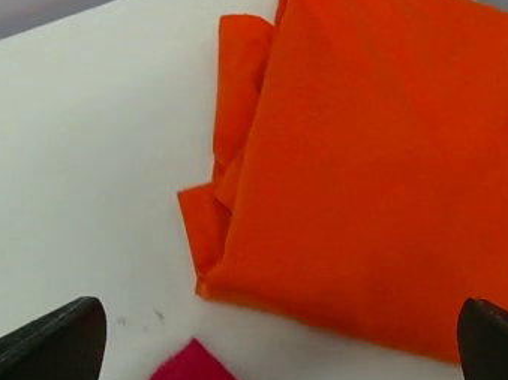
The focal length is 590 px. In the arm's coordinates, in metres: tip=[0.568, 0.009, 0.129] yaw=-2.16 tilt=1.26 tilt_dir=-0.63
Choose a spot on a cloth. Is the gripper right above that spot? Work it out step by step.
Cloth: pixel (420, 139)
Spot straight below the gripper: (233, 373)
Error right in the image ~ 0.088 m
Error up in the image ~ 0.114 m
Image right, in the arm's axes = (cos(yaw), sin(yaw)) = (cos(-2.16), sin(-2.16)) = (-0.556, -0.831)
Image up, in the arm's axes = (-sin(yaw), cos(yaw)) = (0.831, -0.556)
Move = error right * image right + error up * image up = 0.088 * (-0.556, -0.831) + 0.114 * (0.831, -0.556) = (0.046, -0.137) m
Goal = tip + move = (0.568, 0.009) + (0.046, -0.137) = (0.614, -0.128) m
Length of the move = sqrt(0.046**2 + (-0.137)**2) = 0.145 m
Lined up (within 0.02 m)? 0.145 >= 0.02, so no
